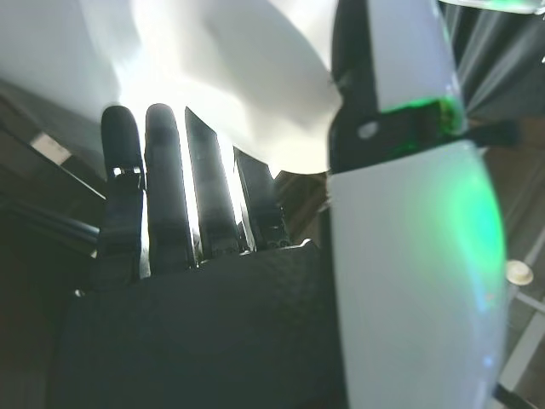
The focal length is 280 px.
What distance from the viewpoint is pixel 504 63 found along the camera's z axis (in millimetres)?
521
